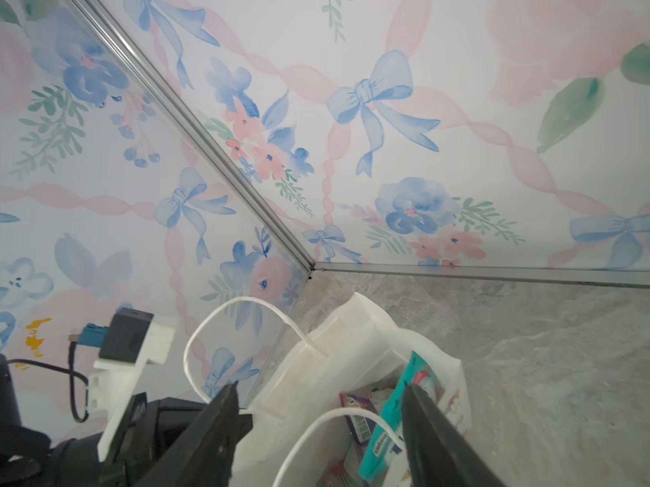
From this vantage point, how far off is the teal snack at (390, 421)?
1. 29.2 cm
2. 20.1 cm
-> 1.
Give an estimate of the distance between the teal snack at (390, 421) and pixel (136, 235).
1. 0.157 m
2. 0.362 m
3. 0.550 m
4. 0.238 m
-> 3.
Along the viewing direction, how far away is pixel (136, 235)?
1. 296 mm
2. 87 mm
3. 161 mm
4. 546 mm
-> 4.
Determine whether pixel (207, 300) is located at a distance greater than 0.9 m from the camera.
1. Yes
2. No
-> 2.
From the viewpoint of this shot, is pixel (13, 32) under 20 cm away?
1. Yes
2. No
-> 2.
